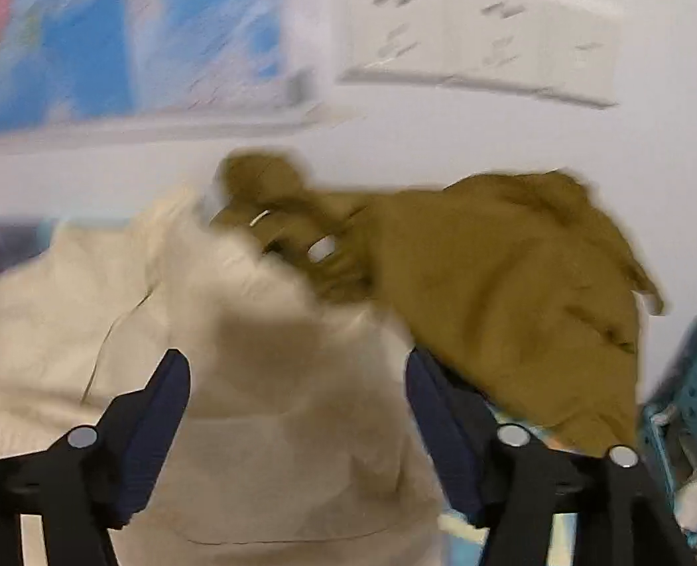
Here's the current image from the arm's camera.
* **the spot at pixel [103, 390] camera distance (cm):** 23.9
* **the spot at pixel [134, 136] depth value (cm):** 31.8
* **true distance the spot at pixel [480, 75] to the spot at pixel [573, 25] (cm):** 10.5
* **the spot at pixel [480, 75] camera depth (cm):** 28.8
